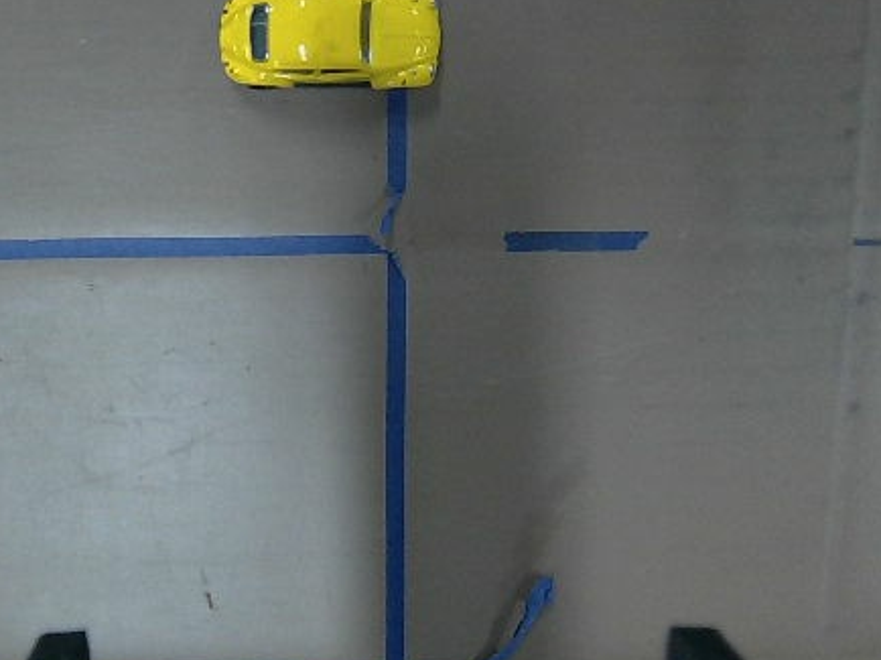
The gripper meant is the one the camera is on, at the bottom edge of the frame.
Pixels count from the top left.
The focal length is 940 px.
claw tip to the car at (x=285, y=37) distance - 330 mm
